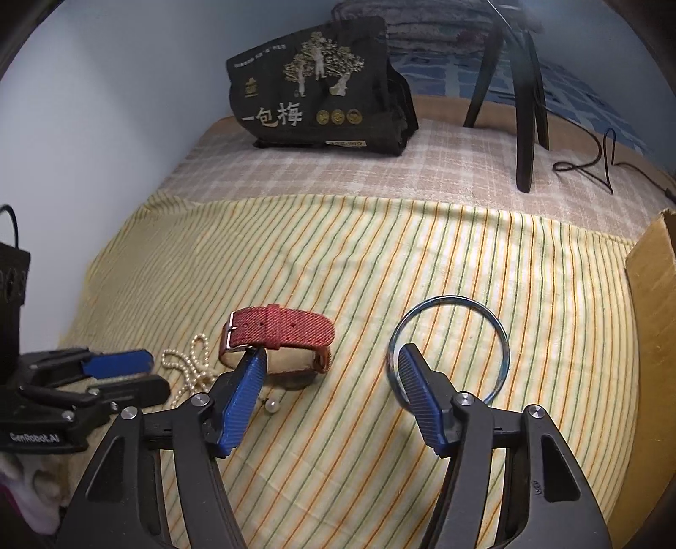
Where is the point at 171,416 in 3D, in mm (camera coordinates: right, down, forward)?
(-49, 41, 60)

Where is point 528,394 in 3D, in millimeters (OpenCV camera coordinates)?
(103, 60, 99)

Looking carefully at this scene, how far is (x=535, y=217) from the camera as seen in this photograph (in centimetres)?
14.6

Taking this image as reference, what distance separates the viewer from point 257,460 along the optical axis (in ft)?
0.39

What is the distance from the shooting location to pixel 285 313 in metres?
0.11

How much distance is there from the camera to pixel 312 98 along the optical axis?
22.4cm

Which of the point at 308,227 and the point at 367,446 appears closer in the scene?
the point at 367,446

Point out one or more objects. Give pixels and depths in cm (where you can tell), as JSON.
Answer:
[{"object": "cardboard box", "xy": [651, 296]}, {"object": "red watch strap", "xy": [279, 334], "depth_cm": 10.4}, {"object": "black printed bag", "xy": [317, 93], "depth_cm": 21.8}, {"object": "blue bangle", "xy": [503, 338]}]

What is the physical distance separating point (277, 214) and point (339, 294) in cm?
10.4

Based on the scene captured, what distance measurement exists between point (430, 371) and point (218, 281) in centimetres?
17.5

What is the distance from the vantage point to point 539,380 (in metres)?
0.10

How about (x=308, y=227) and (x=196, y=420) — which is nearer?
(x=196, y=420)

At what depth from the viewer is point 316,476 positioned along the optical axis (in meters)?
0.11

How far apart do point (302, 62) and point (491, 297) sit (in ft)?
0.91

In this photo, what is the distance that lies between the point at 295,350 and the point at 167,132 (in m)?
0.49

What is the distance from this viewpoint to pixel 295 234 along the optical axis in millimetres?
203

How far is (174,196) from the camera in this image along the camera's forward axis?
1.017 ft

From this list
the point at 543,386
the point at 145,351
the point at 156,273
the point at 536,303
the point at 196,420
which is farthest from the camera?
the point at 156,273
